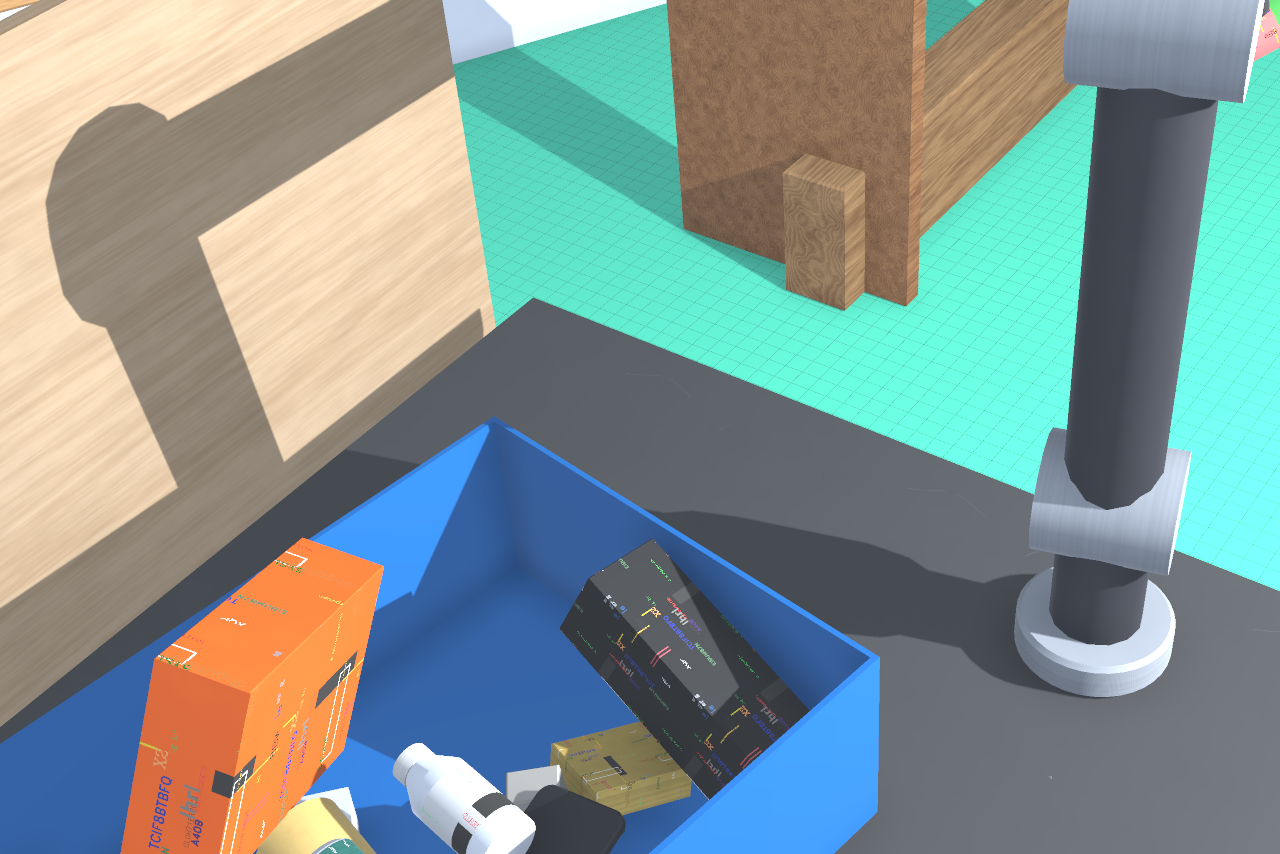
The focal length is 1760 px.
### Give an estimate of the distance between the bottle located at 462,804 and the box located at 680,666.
about 0.18 m

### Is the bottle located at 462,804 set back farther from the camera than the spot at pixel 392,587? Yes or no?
no

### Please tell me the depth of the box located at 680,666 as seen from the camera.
about 1.25 m

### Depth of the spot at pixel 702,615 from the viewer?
about 1.28 m

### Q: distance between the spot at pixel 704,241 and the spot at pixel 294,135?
about 1.48 m

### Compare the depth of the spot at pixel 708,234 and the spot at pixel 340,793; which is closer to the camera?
the spot at pixel 340,793

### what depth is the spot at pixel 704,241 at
about 3.01 m

